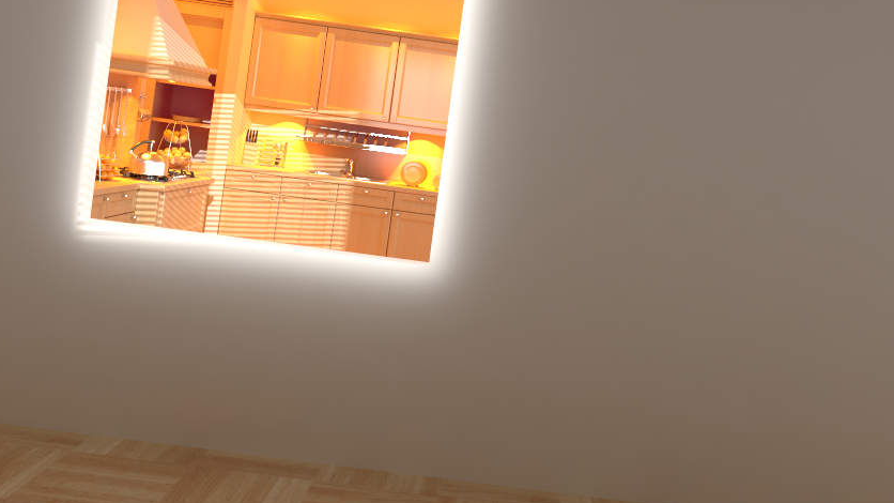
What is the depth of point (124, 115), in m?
6.685
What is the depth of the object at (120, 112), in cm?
658.9
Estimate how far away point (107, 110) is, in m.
6.390
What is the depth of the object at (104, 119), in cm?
633.5
